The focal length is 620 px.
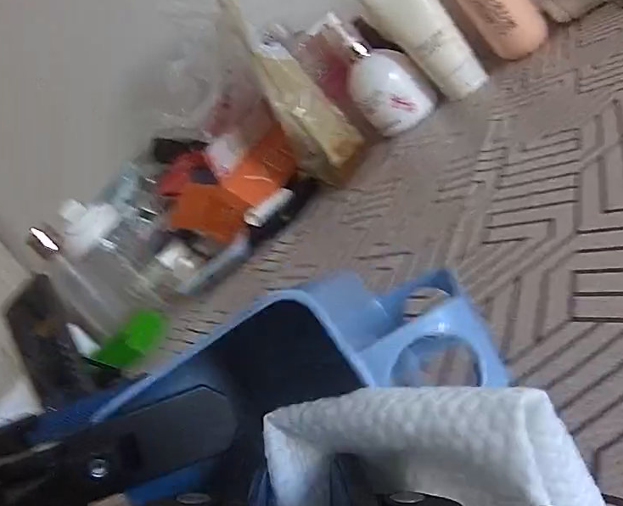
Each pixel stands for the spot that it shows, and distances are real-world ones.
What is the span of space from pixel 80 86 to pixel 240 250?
48.5 centimetres

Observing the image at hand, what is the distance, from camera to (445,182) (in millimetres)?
430

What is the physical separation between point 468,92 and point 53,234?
49.4 cm

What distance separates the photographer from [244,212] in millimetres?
686

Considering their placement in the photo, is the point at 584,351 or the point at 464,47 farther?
the point at 464,47

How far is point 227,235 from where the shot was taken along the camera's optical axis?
2.335 ft

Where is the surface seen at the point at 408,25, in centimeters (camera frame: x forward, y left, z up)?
(57.9, -9.3, 22.1)

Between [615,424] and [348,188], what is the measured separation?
1.515 ft

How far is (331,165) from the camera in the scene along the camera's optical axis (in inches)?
23.95

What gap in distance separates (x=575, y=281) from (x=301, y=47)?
50.4 cm

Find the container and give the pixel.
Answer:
(309, 342)

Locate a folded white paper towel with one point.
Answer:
[419,435]

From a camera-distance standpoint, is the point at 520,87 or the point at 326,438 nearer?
the point at 326,438

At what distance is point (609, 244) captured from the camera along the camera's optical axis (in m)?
0.23

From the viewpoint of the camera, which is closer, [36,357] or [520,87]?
[520,87]

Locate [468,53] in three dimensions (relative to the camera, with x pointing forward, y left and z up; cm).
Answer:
(58.4, -15.2, 19.6)

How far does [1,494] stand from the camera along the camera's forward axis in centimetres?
10.9

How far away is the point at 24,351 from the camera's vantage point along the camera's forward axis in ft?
2.00

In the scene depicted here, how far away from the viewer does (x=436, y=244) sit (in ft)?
1.15
